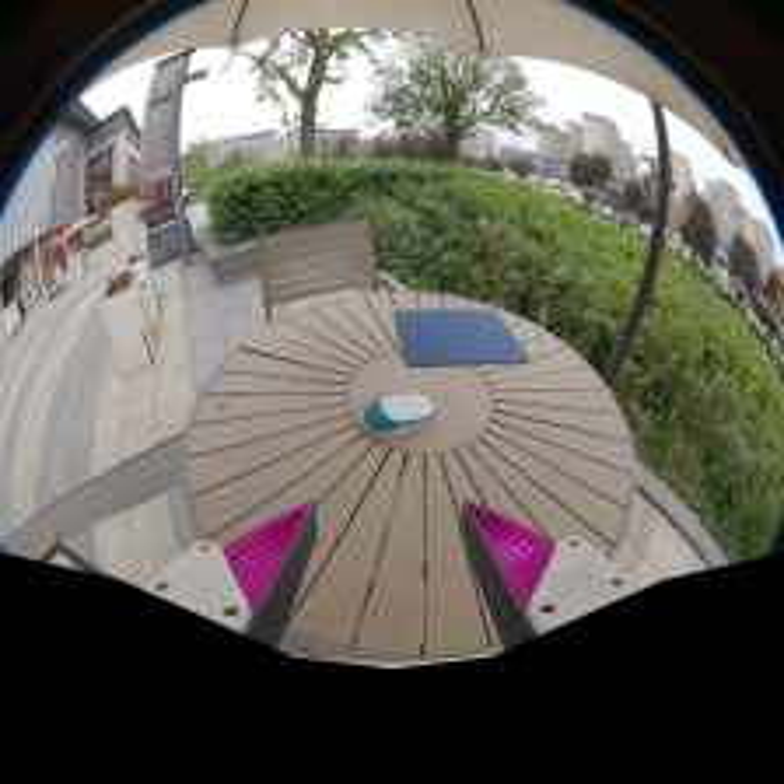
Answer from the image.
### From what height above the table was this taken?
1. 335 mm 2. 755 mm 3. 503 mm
1. 335 mm

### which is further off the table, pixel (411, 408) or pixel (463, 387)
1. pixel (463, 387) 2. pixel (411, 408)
2. pixel (411, 408)

